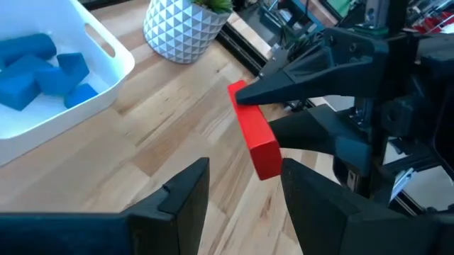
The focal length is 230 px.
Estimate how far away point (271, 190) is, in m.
0.427
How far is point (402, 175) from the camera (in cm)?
56.0
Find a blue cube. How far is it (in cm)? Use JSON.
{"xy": [72, 60], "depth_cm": 30.9}
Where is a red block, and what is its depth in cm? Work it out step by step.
Pixel: (262, 144)
Edge pixels: (242, 133), (268, 124)
Apparent size = sqrt((268 - 242)^2 + (133 - 124)^2) = 28 px
True size ≈ 1.4 cm
Depth = focal length * true size / apparent size = 230 * 1.4 / 28 = 11.5 cm
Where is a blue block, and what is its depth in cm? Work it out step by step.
Pixel: (84, 92)
Edge pixels: (64, 102), (92, 88)
Apparent size = sqrt((92 - 64)^2 + (102 - 88)^2) = 31 px
True size ≈ 3.9 cm
Depth = focal length * true size / apparent size = 230 * 3.9 / 31 = 28.9 cm
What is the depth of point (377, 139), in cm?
15.3
